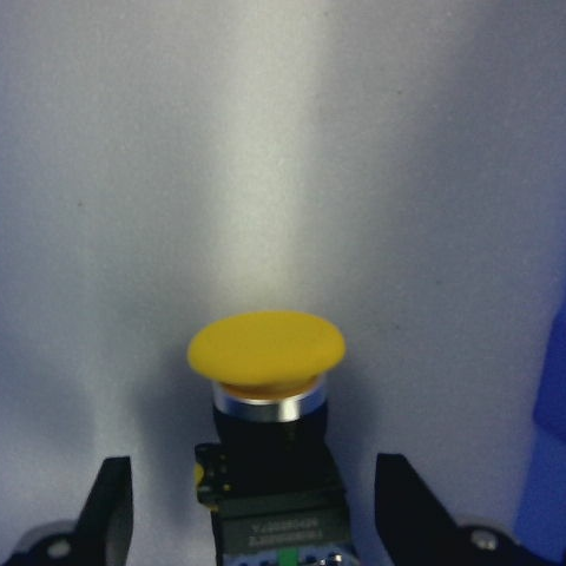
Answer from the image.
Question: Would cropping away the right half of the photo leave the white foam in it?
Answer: Yes.

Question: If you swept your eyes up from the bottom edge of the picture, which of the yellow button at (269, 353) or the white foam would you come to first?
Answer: The yellow button.

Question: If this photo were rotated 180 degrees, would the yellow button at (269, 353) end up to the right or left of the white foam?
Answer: Left.

